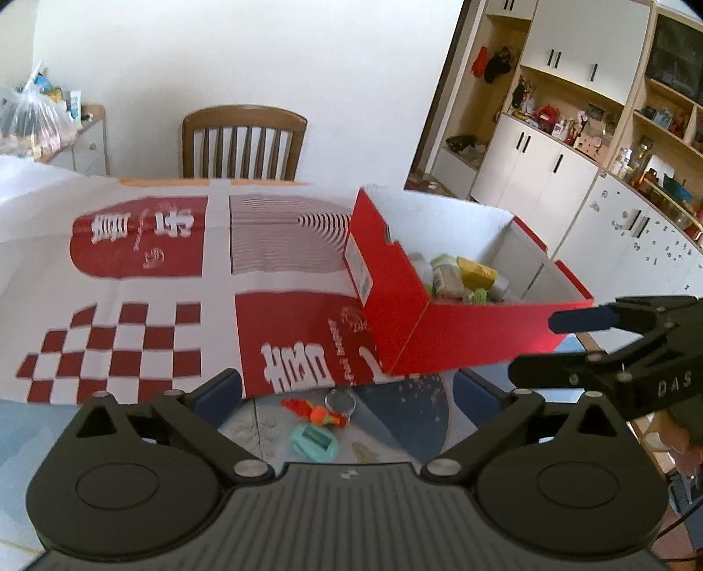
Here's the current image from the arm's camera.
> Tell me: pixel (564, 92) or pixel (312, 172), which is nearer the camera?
Pixel (312, 172).
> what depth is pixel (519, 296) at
48.5 centimetres.
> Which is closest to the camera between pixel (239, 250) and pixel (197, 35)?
Pixel (239, 250).
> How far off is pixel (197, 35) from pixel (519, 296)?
121.2 centimetres.
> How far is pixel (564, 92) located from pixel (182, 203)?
282.0 centimetres.
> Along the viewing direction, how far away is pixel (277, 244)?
44.5 centimetres.
